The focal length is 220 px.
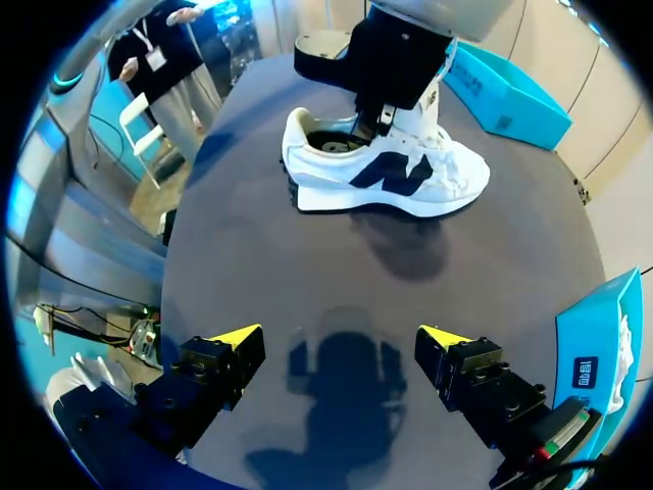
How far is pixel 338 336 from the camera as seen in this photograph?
23.2 centimetres

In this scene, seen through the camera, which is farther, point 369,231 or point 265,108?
point 265,108

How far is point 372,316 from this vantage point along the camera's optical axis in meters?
0.238

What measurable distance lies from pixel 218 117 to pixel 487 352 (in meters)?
0.630

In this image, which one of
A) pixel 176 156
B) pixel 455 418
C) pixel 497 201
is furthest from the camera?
pixel 176 156

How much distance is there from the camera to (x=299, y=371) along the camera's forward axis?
0.219 m

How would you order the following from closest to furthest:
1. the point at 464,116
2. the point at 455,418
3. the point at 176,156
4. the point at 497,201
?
1. the point at 455,418
2. the point at 497,201
3. the point at 464,116
4. the point at 176,156

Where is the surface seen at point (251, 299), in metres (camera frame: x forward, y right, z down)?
(0.250, -0.113, 0.061)

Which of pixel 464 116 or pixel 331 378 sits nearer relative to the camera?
pixel 331 378

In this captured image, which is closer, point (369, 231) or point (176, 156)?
point (369, 231)

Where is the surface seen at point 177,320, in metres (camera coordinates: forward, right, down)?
(0.240, -0.245, 0.103)

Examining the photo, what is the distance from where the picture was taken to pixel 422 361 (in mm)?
111

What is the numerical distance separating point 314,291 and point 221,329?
137mm

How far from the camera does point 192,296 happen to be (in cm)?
25.3

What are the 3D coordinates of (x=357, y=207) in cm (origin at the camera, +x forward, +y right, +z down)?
(28.8, 2.3, -5.9)

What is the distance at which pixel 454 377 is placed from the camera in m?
0.072

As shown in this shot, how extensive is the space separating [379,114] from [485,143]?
35.1 cm

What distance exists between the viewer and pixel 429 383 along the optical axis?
0.206 metres

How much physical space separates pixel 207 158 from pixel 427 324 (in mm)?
479

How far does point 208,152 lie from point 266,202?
22.3cm

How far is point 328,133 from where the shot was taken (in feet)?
0.787

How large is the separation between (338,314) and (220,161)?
1.140 feet

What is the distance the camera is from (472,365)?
0.067 meters
